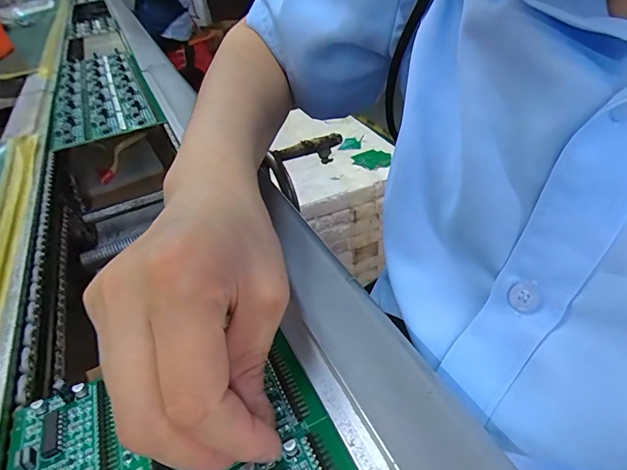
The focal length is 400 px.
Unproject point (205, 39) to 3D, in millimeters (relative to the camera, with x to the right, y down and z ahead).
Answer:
(-673, -1223, 2531)

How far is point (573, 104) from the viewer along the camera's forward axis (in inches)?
5.23

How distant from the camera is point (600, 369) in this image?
137mm

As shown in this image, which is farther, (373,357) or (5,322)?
(5,322)

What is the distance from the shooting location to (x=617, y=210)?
0.467 ft

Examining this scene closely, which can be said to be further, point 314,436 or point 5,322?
point 5,322

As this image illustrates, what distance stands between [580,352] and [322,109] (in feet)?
0.758

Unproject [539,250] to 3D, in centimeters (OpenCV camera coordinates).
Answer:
(9.0, 0.6, 16.2)

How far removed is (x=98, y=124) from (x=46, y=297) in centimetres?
28.7

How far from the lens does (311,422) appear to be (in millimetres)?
166

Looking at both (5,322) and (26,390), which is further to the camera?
(5,322)

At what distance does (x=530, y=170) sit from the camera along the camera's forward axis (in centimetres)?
15.6

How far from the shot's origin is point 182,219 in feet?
0.484

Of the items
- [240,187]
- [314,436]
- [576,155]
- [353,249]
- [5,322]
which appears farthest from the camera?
[353,249]

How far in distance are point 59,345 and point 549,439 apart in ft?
0.881

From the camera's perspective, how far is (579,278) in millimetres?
151

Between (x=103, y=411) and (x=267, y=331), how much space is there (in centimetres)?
9.0

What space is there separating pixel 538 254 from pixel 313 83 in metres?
0.194

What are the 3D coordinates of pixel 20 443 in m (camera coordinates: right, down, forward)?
(-0.125, 0.089, 0.172)

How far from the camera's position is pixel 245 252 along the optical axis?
0.150m

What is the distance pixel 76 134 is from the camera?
1.485ft

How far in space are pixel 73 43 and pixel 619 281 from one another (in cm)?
129.9

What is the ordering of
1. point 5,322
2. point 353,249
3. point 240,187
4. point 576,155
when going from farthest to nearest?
point 353,249 → point 5,322 → point 240,187 → point 576,155
